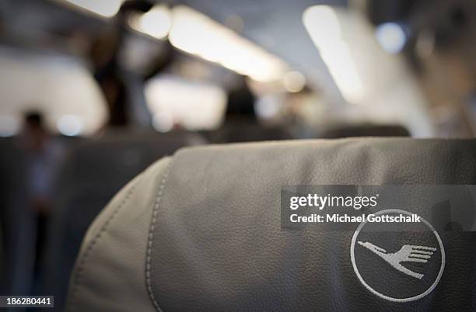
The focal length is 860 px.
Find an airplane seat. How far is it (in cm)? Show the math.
Position in the image: (365, 131)
Edge pixels: (320, 135), (407, 130)
Size in pixels = sqrt((407 - 320)**2 + (135 - 130)**2) = 87 px
Physical size ~ 42.0 cm
Distance = focal length * physical size / size in pixels = 860 * 42.0 / 87 = 415.2 cm
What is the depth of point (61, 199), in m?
3.389
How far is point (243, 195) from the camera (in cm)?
220.0
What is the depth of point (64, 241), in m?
3.256
